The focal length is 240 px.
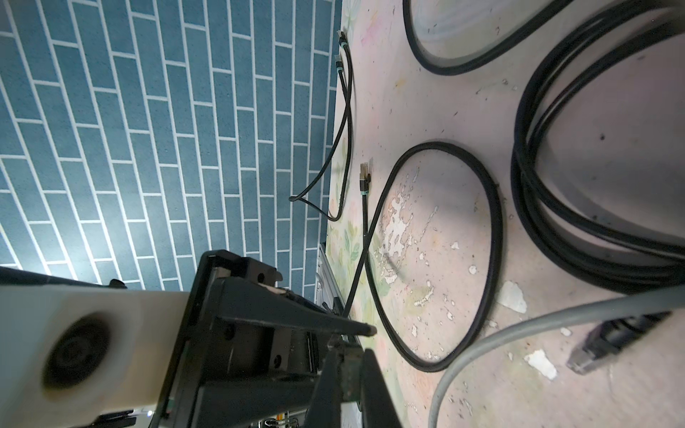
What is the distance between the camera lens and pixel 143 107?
48.0 cm

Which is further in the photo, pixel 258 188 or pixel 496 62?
pixel 258 188

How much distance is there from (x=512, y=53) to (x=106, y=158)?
0.69m

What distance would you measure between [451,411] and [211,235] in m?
0.61

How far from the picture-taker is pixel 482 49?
6.61 inches

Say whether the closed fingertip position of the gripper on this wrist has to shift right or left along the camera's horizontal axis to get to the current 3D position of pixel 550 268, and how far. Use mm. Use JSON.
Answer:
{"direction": "right", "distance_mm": 110}

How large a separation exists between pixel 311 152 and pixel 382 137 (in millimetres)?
334

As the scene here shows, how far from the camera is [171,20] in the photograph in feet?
1.46

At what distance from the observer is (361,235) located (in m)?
0.40

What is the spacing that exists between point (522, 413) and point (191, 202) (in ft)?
2.16

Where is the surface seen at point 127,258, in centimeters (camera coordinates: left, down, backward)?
(53.0, 7.7, -57.5)

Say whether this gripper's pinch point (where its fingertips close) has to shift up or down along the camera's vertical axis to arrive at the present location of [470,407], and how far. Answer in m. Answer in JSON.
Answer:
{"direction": "down", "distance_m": 0.083}

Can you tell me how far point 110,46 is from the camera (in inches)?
17.09

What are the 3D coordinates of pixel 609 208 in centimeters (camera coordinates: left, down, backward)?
(-11.6, -0.7, -10.7)

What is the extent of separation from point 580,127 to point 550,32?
53 millimetres

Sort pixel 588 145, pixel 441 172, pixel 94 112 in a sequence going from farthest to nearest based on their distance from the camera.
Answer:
pixel 94 112 → pixel 441 172 → pixel 588 145

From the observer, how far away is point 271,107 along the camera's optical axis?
1.798ft

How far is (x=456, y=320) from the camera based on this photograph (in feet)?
0.65

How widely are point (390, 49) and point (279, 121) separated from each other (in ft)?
1.14

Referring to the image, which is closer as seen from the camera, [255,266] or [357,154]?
[255,266]

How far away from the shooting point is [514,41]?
0.474ft

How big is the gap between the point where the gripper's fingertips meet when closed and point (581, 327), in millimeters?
117

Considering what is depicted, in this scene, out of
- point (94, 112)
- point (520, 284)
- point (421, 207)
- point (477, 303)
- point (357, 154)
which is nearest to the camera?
point (520, 284)

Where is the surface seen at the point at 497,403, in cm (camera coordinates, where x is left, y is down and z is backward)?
(-10.1, 11.4, -16.3)

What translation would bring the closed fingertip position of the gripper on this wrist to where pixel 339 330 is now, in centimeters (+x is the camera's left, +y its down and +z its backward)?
(0.3, -0.8, -0.7)

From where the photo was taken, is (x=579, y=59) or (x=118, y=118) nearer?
(x=579, y=59)

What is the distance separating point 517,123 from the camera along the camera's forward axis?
133 mm
